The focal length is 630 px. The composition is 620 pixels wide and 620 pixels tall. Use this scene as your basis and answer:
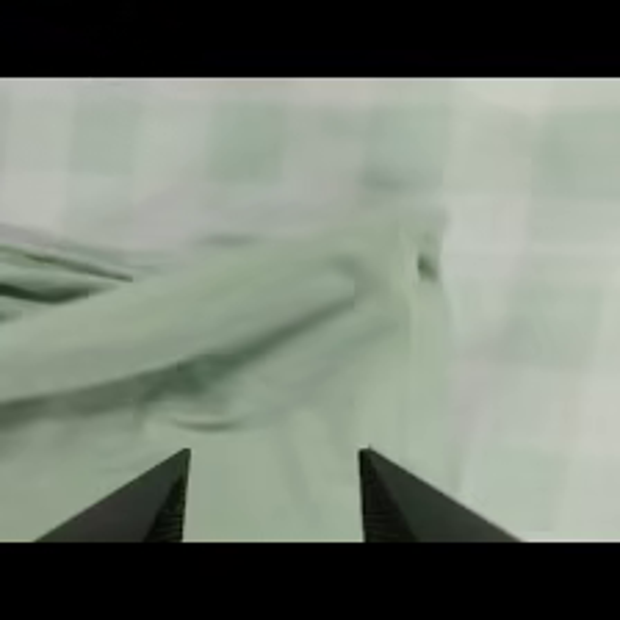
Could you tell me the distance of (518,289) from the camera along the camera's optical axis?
0.290m

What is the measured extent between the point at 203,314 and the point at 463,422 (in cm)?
13.5

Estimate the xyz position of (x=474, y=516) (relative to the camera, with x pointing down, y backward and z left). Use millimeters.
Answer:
(40, -147, -48)

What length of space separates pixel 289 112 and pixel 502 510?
21.6cm

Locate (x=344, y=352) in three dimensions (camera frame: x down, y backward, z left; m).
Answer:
(0.004, -0.309, -0.037)

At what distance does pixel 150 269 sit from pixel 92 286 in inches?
1.24

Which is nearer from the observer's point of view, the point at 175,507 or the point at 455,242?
the point at 175,507

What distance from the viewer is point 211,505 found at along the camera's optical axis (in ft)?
1.075

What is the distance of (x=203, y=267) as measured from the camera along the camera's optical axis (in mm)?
318

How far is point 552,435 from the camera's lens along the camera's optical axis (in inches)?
11.44

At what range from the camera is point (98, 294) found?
32.7cm

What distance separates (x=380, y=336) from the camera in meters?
0.304

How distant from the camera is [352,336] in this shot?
1.003 ft

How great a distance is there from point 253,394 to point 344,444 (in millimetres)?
52

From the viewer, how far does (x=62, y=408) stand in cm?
33.2

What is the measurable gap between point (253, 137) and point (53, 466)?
7.91 inches

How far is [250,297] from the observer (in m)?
0.308

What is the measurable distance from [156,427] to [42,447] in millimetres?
63

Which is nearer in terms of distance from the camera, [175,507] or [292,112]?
[175,507]

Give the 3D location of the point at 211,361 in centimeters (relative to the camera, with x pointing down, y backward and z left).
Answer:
(0.8, -31.6, 2.8)
